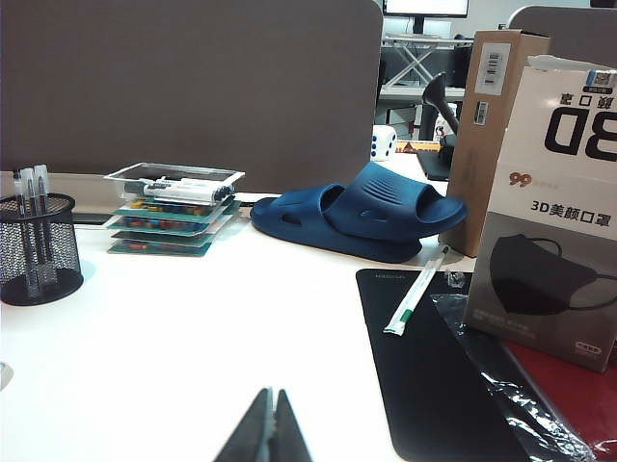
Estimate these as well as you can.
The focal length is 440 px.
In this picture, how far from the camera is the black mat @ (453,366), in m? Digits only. 0.389
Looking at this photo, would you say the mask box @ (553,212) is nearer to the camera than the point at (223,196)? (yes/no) Yes
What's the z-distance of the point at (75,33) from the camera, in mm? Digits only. 691
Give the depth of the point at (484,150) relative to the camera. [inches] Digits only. 22.6
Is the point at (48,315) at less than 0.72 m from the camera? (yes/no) Yes
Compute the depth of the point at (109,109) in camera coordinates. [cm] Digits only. 73.6
